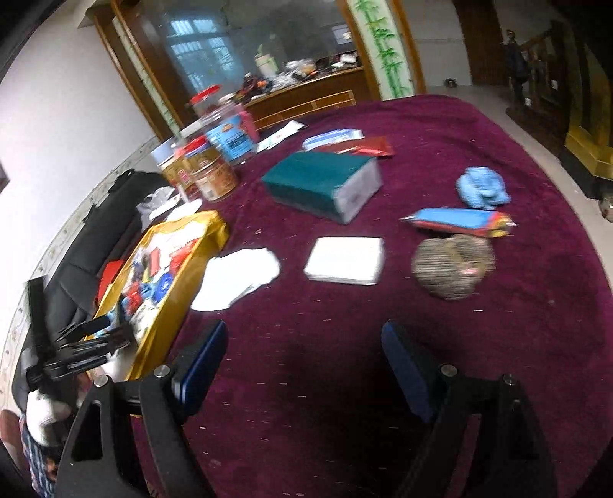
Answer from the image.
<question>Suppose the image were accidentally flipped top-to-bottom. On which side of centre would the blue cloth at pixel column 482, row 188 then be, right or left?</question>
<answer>Right</answer>
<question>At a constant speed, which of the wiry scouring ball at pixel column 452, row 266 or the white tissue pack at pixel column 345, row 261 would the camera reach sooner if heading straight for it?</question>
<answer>The wiry scouring ball</answer>
